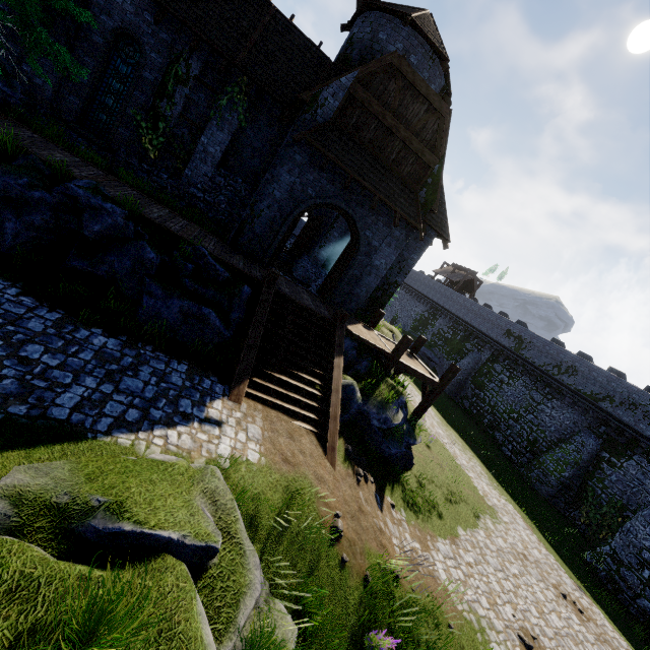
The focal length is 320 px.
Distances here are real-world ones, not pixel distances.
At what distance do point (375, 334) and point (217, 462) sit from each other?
34.0ft

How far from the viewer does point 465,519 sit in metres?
13.9

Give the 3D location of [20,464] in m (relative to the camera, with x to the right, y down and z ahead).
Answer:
(-3.90, 1.79, 4.16)

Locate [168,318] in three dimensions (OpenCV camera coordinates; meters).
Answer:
(-4.01, -0.17, 8.31)

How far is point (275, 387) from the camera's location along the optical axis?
29.9 ft

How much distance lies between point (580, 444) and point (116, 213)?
102ft

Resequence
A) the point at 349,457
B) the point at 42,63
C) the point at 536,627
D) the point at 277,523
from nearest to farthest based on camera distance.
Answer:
the point at 277,523 → the point at 349,457 → the point at 536,627 → the point at 42,63

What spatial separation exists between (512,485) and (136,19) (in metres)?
30.7

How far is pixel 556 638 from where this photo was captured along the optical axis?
10664mm

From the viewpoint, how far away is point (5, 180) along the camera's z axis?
23.8ft

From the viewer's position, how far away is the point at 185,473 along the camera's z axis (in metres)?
5.08

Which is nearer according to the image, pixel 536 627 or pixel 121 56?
pixel 536 627

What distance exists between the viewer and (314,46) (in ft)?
47.6

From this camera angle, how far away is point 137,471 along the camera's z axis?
466 cm

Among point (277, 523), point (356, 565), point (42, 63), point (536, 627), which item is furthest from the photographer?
point (42, 63)

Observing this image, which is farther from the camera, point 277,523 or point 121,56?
point 121,56

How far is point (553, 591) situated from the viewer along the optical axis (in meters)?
13.0

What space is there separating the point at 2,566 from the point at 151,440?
2.55 m

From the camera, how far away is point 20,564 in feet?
10.4

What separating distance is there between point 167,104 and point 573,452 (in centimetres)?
3245

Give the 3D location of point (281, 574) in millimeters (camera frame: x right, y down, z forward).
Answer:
(-769, 4441, 5789)

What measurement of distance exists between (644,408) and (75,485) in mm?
31173

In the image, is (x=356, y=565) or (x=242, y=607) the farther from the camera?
(x=356, y=565)
